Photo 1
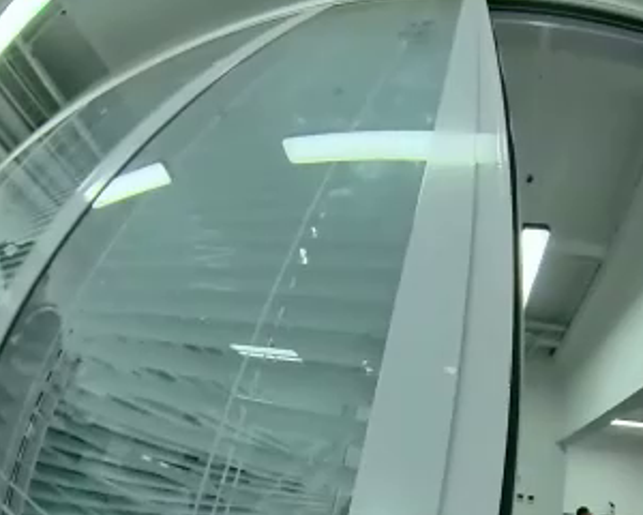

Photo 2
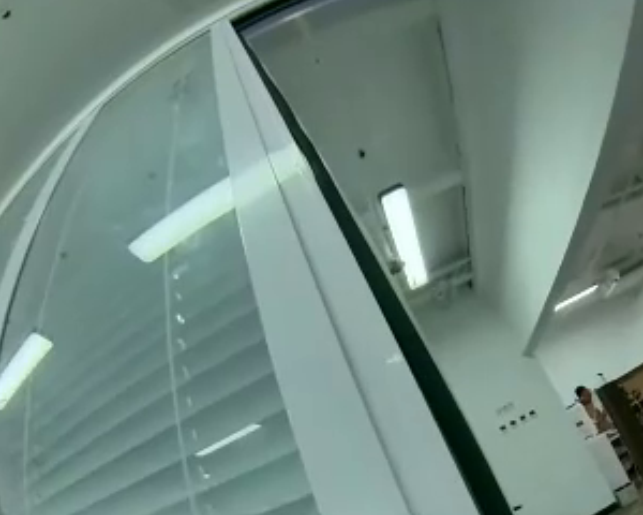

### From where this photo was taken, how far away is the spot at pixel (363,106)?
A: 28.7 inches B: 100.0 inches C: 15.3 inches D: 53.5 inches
B: 100.0 inches

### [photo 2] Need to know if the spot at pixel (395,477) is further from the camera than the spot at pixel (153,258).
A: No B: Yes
A: No

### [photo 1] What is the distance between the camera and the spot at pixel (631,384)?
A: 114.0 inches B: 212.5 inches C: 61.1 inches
C: 61.1 inches

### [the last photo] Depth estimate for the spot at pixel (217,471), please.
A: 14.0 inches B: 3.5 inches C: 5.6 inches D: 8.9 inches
C: 5.6 inches

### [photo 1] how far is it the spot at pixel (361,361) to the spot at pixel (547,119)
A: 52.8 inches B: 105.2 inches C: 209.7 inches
B: 105.2 inches

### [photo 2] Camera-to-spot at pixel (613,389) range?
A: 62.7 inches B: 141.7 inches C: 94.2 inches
A: 62.7 inches

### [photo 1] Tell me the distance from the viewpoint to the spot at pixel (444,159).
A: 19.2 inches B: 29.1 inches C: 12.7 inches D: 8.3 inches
D: 8.3 inches

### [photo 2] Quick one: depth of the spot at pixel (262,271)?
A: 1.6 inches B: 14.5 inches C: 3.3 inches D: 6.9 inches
D: 6.9 inches

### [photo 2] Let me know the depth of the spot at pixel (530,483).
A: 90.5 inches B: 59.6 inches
A: 90.5 inches

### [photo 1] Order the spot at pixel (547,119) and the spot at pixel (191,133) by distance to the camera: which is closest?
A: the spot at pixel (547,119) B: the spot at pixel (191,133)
B: the spot at pixel (191,133)

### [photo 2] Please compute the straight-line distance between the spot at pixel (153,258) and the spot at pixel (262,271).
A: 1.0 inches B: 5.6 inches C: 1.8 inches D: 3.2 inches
B: 5.6 inches

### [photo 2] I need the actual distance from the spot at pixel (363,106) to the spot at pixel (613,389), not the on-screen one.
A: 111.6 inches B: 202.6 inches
A: 111.6 inches

